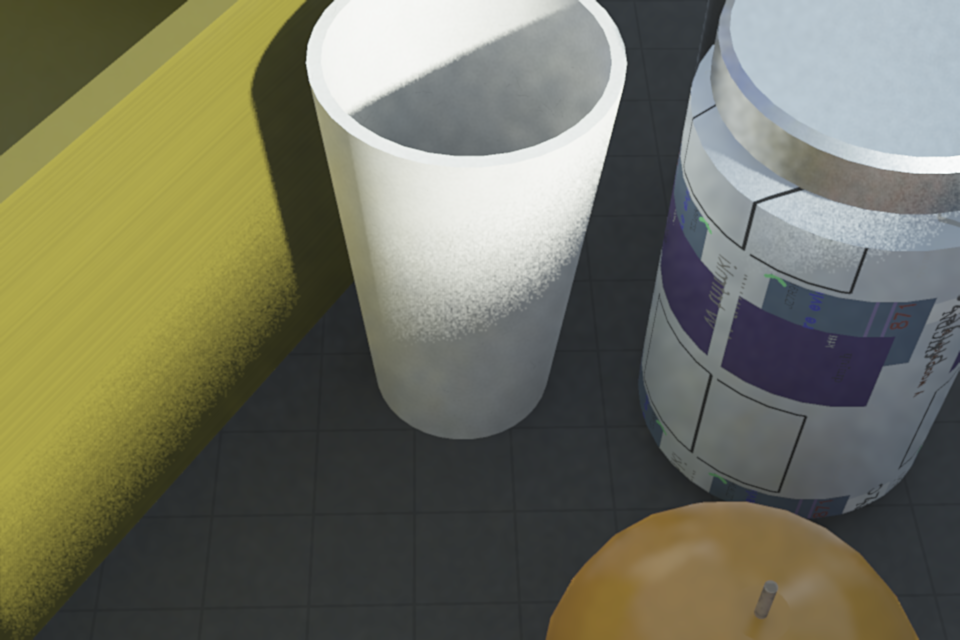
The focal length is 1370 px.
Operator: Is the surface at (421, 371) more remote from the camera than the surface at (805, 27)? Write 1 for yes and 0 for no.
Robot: 1
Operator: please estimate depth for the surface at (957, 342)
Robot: approx. 29.5 cm
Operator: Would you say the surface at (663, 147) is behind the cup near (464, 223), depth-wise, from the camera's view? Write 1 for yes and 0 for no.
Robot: 1
